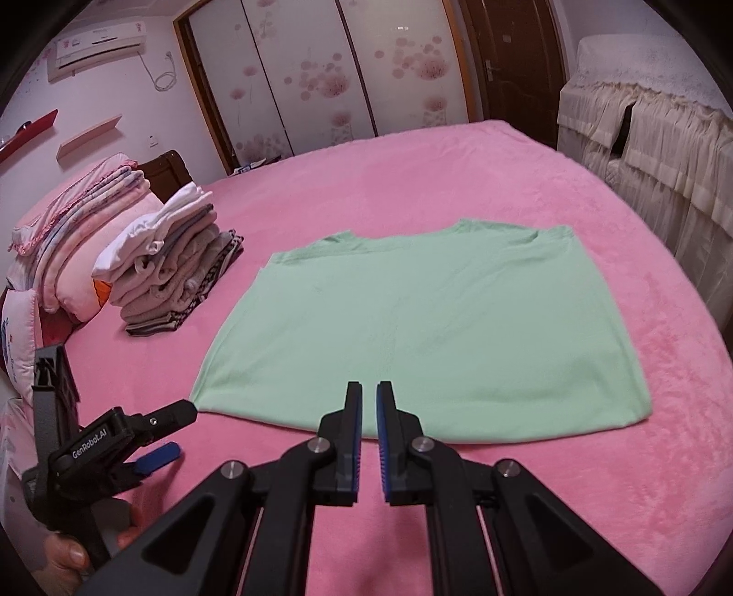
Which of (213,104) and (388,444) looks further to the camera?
(213,104)

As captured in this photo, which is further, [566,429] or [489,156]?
[489,156]

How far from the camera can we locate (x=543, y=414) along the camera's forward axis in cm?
17.4

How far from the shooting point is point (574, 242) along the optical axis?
0.940 ft

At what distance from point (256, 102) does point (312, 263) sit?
2224mm

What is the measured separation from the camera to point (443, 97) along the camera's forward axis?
1.466 metres

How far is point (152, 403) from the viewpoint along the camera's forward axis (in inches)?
11.24

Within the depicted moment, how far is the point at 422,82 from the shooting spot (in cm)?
140.9

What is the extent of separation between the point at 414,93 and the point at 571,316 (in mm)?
2011

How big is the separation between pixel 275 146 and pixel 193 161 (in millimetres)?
706

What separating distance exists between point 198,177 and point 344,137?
1230mm

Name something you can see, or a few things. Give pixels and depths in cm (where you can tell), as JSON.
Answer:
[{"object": "brown door", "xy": [512, 60]}, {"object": "pink blanket", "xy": [572, 481], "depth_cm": 13.1}, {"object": "pale green garment", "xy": [425, 330], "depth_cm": 26.5}]

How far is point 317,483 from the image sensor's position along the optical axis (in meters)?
0.064

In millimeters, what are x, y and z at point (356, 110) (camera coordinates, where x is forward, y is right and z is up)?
(1646, -85, 1504)

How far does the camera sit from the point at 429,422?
0.659 ft

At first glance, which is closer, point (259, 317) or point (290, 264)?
point (259, 317)

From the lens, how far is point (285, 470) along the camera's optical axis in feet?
0.206

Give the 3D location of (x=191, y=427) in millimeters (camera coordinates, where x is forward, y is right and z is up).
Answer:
(245, -194, -122)
